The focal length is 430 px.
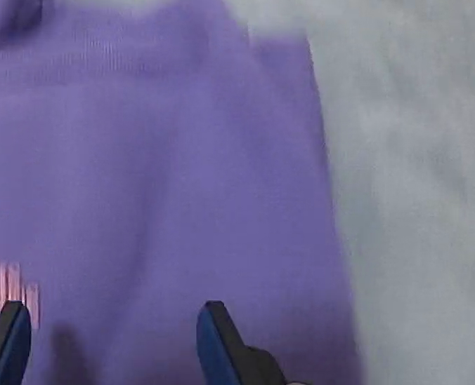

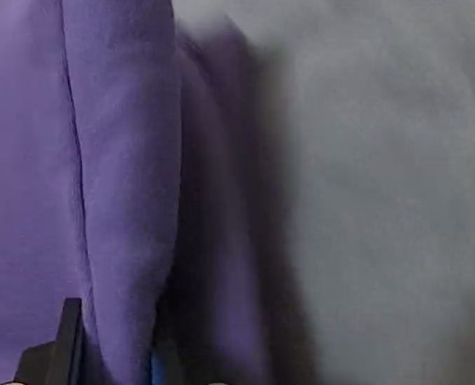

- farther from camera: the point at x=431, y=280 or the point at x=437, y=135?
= point at x=437, y=135
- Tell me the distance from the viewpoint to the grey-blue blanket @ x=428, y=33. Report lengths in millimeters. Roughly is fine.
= 166
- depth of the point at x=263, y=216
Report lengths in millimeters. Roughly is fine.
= 172
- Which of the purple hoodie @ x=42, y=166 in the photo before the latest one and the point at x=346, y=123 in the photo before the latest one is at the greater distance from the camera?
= point at x=346, y=123 in the photo before the latest one
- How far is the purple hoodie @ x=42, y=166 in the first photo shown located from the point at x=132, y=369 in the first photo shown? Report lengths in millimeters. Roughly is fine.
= 101
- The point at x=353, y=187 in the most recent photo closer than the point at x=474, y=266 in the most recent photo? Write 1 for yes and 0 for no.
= 0
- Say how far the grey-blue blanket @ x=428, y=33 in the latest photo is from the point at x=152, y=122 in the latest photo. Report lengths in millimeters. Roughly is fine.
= 132
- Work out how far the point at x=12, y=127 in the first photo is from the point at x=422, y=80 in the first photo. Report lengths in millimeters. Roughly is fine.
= 246
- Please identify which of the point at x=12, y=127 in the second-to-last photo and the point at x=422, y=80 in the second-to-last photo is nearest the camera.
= point at x=12, y=127 in the second-to-last photo
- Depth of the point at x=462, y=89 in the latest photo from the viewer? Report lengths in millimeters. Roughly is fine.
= 149
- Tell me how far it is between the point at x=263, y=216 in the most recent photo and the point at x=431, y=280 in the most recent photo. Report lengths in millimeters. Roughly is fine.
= 72
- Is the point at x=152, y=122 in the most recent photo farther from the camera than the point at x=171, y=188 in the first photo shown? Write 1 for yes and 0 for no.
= 0
